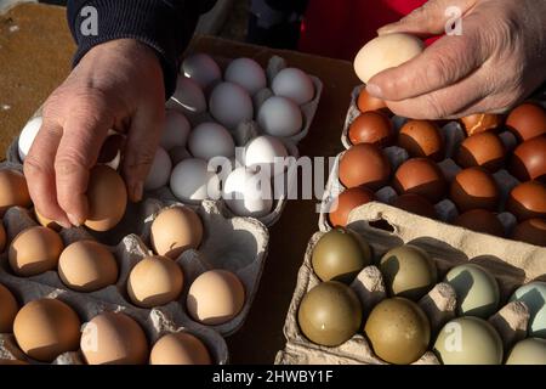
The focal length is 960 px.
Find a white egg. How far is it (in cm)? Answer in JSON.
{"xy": [386, 54], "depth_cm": 76.3}
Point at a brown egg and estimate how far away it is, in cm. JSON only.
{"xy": [398, 331], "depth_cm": 62.7}
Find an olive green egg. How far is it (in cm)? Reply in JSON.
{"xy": [468, 343], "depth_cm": 62.5}
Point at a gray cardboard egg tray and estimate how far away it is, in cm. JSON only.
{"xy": [256, 130], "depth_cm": 82.8}
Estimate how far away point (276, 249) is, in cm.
77.9
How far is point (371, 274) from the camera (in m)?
0.651
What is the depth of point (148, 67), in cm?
75.1
